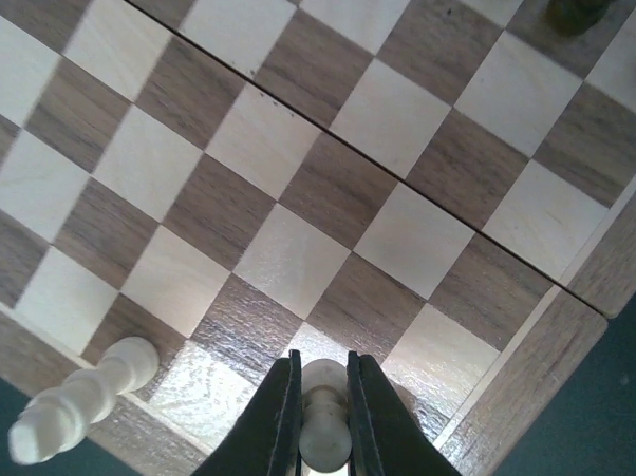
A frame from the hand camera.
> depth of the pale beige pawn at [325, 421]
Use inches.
3.2 inches
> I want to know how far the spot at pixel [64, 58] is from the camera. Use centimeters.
14.2 centimeters
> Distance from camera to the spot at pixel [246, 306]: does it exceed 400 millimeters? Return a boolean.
false
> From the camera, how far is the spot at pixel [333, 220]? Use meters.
0.141 meters
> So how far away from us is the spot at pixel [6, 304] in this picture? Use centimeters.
15.1 centimeters
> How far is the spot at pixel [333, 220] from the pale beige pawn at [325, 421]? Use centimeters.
7.2 centimeters
